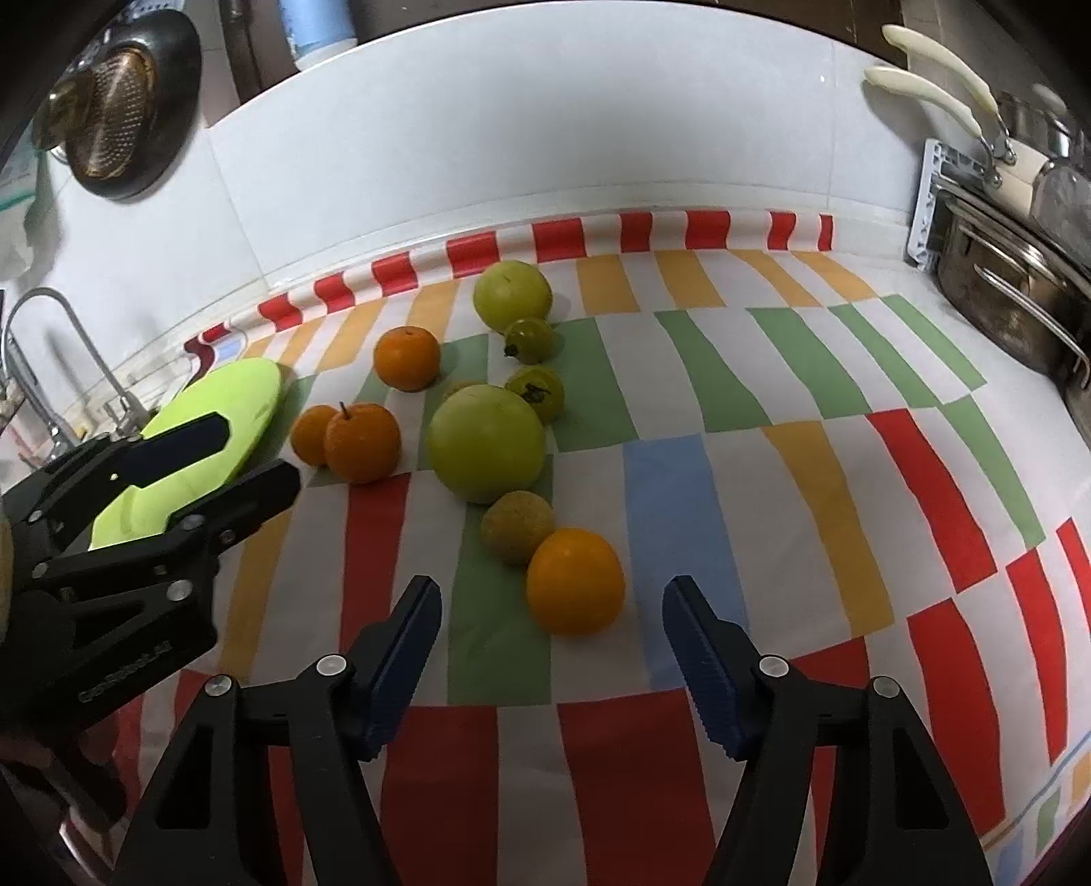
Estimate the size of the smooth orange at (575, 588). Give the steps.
True size ≈ 3.5 cm
Endpoints: (575, 528), (575, 634)
Size in pixels = 634 - 528 = 106 px
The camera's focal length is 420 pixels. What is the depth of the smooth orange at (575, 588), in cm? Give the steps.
Depth = focal length × true size / size in pixels = 420 × 3.5 / 106 = 13.9 cm
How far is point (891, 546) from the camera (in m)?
0.136
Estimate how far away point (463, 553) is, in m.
0.167
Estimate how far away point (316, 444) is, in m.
0.200
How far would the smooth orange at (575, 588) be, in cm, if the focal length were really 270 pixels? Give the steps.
Depth = focal length × true size / size in pixels = 270 × 3.5 / 106 = 8.9 cm
